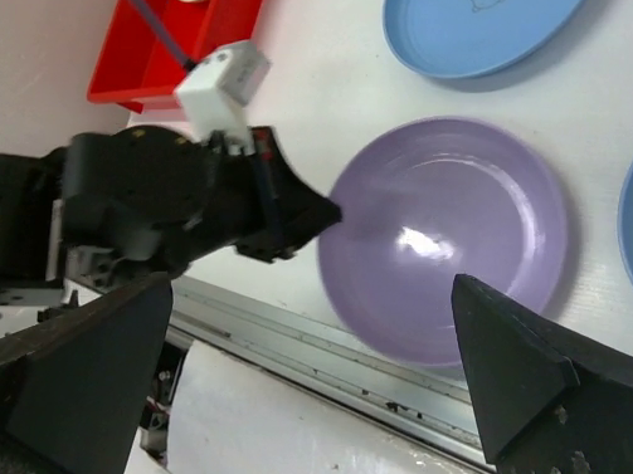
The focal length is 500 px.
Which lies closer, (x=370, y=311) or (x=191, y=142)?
(x=191, y=142)

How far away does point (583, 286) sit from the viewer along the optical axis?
335 millimetres

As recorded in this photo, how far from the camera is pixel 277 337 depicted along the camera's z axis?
0.51 metres

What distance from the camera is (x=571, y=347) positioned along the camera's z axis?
87 mm

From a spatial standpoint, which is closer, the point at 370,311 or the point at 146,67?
the point at 370,311

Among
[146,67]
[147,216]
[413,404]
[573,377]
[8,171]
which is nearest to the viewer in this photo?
[573,377]

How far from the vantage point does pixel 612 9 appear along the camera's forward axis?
0.36 metres

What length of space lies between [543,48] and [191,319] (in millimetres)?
476

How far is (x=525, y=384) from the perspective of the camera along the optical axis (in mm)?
94

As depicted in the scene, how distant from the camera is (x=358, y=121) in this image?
1.641ft

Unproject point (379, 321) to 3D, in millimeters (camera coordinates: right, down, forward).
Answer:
(53, 71, 417)

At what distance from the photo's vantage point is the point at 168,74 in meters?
0.77

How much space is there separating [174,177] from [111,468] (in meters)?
0.16

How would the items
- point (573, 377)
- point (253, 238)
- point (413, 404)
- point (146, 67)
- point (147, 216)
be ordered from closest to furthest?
1. point (573, 377)
2. point (147, 216)
3. point (253, 238)
4. point (413, 404)
5. point (146, 67)

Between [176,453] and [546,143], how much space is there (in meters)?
0.49

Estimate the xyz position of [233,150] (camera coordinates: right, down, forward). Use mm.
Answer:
(-57, -60, 341)

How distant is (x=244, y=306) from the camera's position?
55.0cm

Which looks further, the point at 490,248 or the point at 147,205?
the point at 490,248

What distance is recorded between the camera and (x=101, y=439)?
0.11 m

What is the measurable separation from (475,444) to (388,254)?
16.6cm

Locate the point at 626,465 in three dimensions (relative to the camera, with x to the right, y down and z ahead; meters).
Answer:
(0.040, 0.029, 0.062)

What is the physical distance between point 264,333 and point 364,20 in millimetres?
352

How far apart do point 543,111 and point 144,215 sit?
1.015 feet
